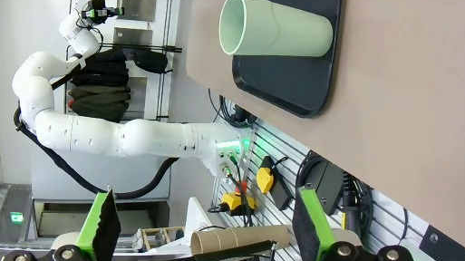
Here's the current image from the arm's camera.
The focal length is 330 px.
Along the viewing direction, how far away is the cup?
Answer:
The cup has a depth from the camera of 16.9 inches.
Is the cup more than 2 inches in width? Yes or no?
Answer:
yes
